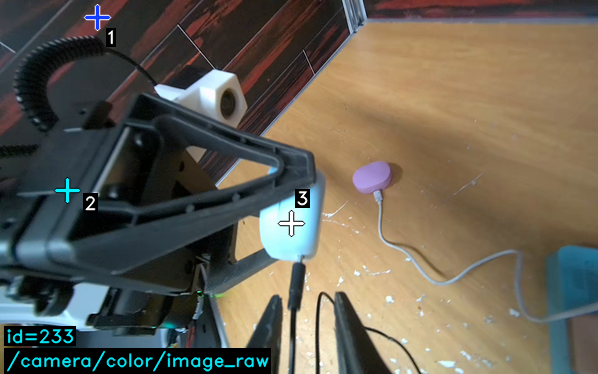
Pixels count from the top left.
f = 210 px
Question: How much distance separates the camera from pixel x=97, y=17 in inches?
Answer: 14.6 inches

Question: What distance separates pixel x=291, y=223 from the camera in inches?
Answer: 3.4 inches

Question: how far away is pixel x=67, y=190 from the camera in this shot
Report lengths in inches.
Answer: 2.5 inches

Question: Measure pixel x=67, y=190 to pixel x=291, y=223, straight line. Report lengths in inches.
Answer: 2.9 inches

